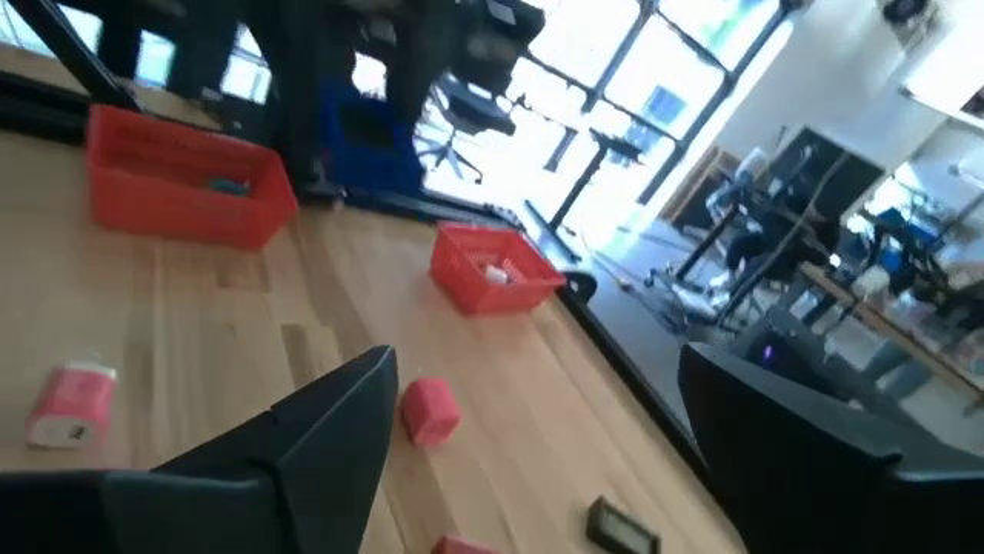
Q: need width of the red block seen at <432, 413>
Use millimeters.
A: 42 millimetres
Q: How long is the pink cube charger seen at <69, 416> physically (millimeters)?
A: 43 millimetres
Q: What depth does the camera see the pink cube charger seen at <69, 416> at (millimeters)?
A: 248 millimetres
